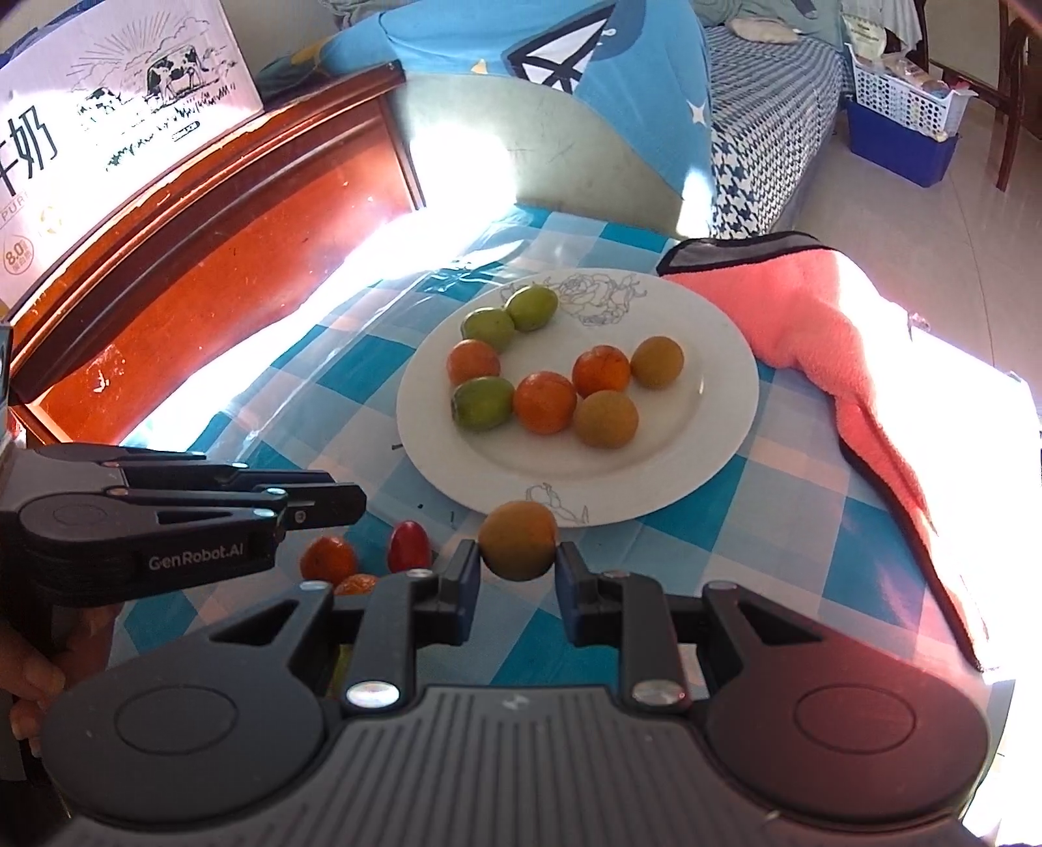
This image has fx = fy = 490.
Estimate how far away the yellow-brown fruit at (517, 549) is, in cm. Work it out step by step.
True span ≈ 2.4 cm
Edge pixels: (517, 502), (517, 580)
Span in the image = 580 − 502 = 78 px
Depth = focal length × true span ÷ span in the image = 490 × 2.4 ÷ 78 = 15.1 cm
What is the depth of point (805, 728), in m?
0.044
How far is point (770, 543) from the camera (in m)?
0.196
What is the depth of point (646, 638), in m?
0.071
